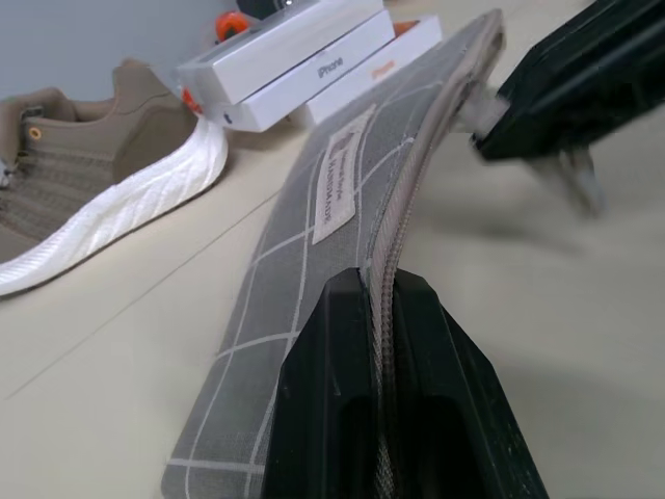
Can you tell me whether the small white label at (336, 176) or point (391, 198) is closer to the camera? Looks like point (391, 198).
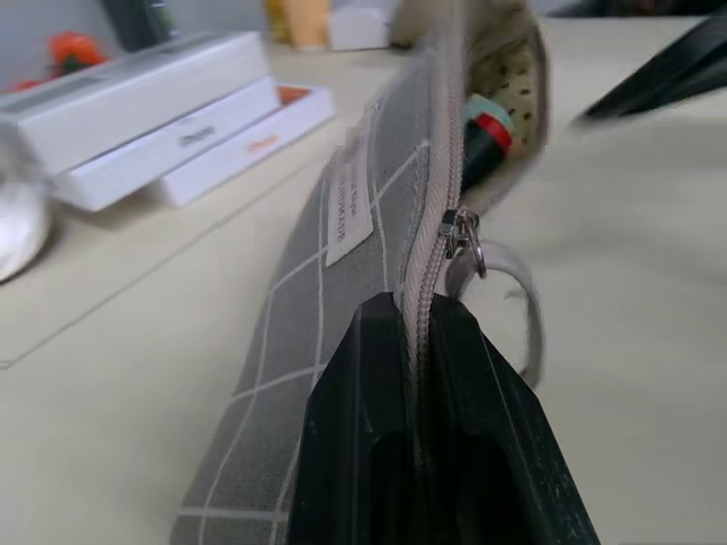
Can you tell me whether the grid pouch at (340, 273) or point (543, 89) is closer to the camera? Looks like the grid pouch at (340, 273).
